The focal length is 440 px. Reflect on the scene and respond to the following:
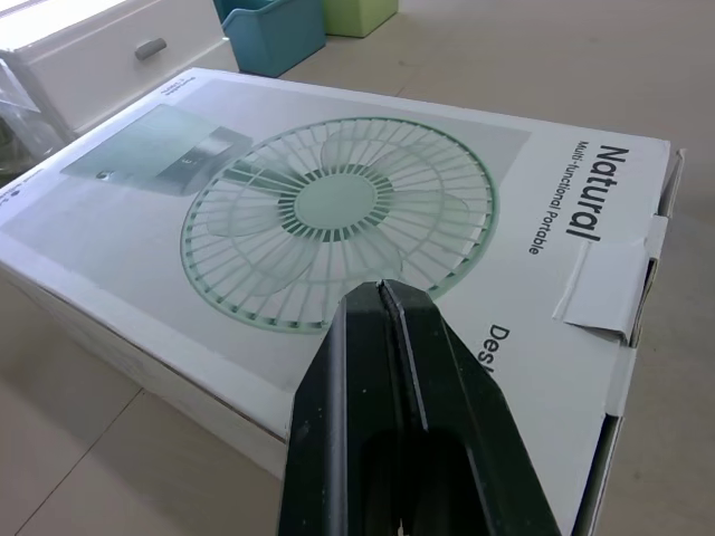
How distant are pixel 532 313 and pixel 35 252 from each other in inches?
6.45

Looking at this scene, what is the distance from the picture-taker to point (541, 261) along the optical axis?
12.3 cm

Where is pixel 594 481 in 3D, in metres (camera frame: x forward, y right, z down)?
(0.086, 0.046, 0.042)

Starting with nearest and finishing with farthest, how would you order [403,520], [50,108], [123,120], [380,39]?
[403,520] → [123,120] → [50,108] → [380,39]

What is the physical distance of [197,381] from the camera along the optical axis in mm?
110

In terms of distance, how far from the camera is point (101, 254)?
147mm

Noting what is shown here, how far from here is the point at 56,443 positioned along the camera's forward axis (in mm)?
186

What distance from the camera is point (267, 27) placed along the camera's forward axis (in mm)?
397

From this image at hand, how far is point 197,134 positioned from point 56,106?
18.4cm

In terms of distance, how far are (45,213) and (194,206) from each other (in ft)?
0.20

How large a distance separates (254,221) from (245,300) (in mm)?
34

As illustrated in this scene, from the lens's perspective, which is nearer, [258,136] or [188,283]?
[188,283]

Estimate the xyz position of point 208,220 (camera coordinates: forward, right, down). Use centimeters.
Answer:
(15.2, -5.3, -1.6)

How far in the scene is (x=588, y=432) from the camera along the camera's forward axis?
0.09m

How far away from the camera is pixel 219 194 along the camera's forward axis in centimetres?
16.2

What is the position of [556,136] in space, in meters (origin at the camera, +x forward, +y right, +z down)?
(0.161, 0.072, -0.048)

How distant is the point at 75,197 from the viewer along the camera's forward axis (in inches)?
6.73

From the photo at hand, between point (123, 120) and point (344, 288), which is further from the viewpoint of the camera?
point (123, 120)

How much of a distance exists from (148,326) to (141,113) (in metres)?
0.14

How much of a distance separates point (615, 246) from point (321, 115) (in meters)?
0.13

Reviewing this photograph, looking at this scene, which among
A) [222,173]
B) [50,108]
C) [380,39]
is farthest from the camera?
[380,39]

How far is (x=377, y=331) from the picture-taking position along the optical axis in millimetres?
76

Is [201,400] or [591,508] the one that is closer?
[591,508]
